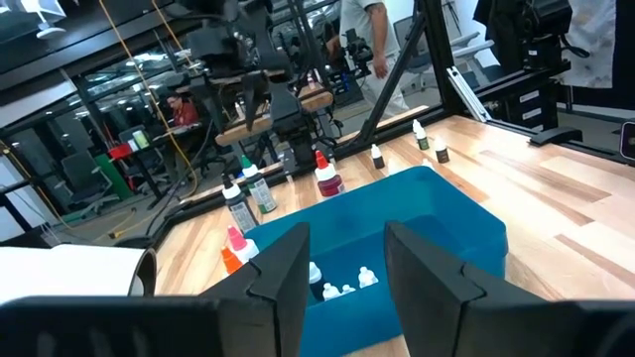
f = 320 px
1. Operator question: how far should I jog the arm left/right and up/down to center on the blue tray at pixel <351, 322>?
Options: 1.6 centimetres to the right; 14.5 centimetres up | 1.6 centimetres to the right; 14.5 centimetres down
1.6 centimetres to the right; 14.5 centimetres down
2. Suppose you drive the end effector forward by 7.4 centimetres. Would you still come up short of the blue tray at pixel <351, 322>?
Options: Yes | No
Yes
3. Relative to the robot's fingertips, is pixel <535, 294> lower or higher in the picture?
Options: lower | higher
lower
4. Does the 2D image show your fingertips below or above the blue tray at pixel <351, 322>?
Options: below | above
above
